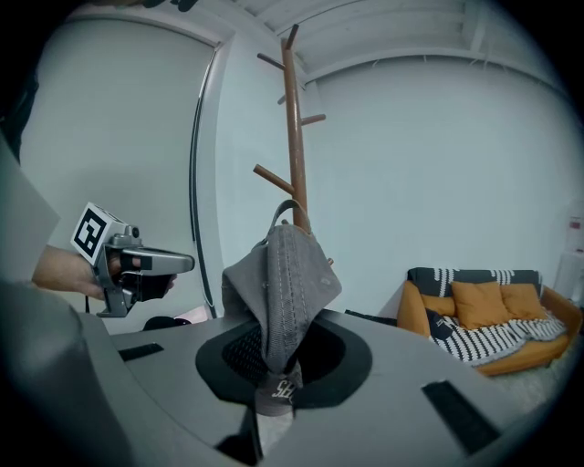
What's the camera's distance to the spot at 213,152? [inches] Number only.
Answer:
19.3
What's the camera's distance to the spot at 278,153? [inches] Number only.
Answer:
31.9
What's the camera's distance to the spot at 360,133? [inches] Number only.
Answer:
37.0
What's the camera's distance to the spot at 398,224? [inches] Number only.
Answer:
35.7
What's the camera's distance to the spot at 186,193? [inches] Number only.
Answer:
22.6
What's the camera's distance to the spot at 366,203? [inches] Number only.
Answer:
40.3
